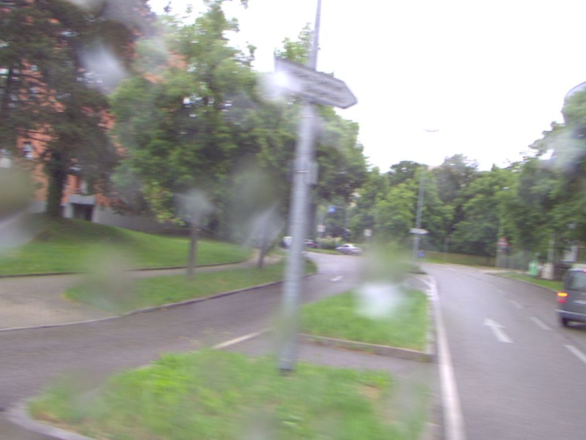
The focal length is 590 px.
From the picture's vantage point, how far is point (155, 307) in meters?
15.1

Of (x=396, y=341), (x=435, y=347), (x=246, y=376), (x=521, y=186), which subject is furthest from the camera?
(x=521, y=186)

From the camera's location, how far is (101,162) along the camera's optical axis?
32.2 metres

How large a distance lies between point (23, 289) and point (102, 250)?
13.9 metres

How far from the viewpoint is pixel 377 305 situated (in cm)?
1576

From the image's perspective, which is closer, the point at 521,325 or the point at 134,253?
the point at 521,325

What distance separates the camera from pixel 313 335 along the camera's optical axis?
11334 mm

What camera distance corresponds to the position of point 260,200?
85.4ft

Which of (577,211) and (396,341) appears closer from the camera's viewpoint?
(396,341)

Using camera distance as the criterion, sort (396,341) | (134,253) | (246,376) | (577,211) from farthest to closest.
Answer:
1. (577,211)
2. (134,253)
3. (396,341)
4. (246,376)

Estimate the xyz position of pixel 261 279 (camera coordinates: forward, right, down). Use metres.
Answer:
(25.34, -1.33, 2.46)

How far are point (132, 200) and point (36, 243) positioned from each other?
7308mm

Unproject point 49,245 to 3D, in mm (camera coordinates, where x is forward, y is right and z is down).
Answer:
(27804, -11372, 1158)

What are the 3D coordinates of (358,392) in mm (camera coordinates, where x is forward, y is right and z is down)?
(6011, 676, 1718)

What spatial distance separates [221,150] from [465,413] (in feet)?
50.6

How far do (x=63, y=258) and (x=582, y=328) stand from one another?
62.2 ft

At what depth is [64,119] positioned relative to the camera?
1131 inches

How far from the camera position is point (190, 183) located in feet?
62.1

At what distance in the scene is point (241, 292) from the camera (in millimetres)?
20938

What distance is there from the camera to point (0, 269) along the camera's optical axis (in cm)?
1751

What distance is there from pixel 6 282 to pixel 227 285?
7262mm

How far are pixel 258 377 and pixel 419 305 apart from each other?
35.7ft

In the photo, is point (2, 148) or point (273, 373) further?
point (2, 148)
